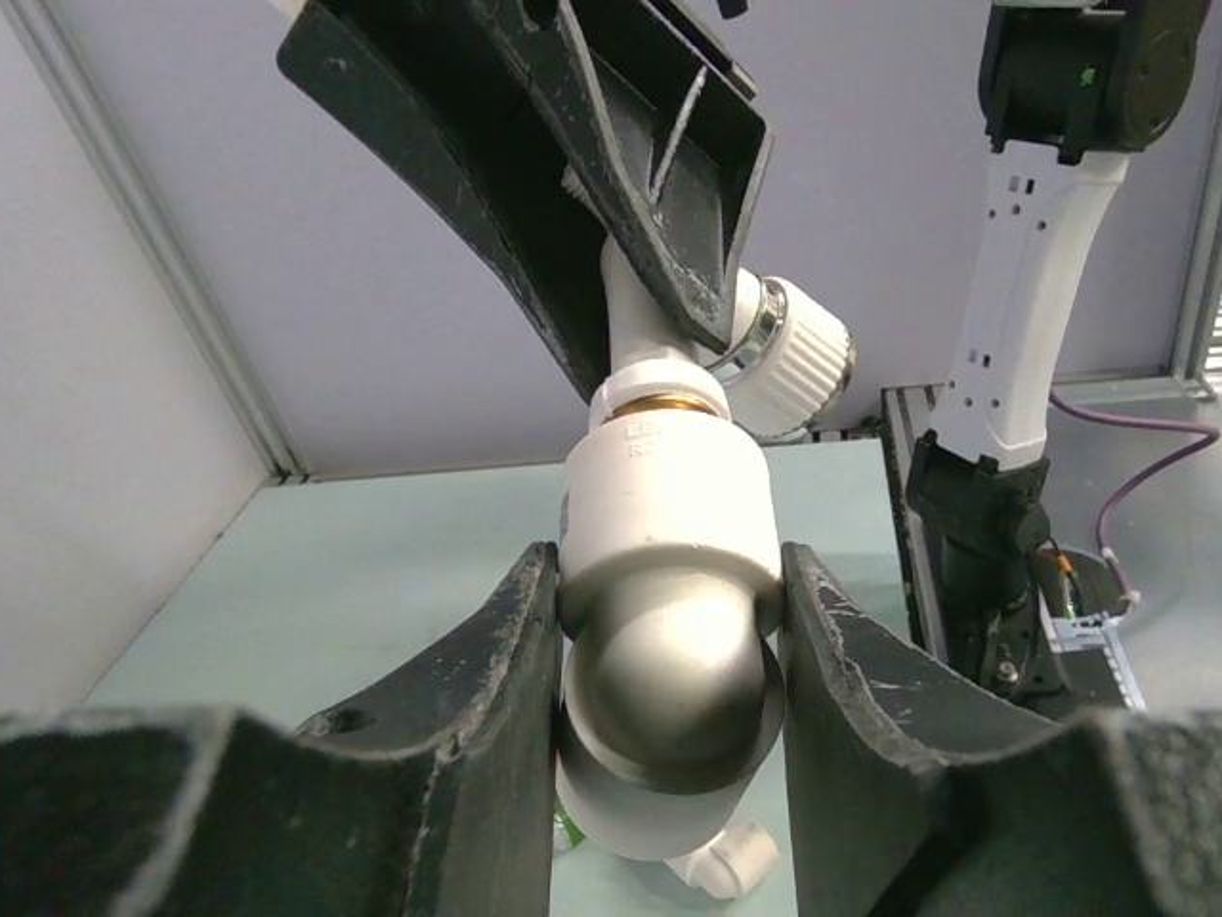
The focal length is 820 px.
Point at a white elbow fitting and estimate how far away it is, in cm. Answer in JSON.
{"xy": [671, 545], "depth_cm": 11.9}
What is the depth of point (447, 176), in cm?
19.0
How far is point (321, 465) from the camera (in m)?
1.021
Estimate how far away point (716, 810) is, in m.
0.122
